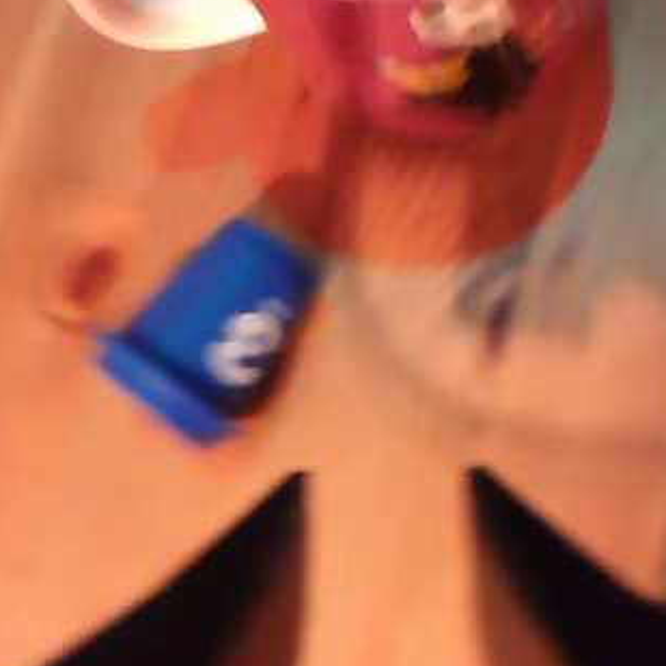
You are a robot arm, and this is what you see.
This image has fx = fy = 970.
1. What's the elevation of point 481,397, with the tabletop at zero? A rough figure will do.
0 cm
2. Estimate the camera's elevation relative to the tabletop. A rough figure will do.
21 cm
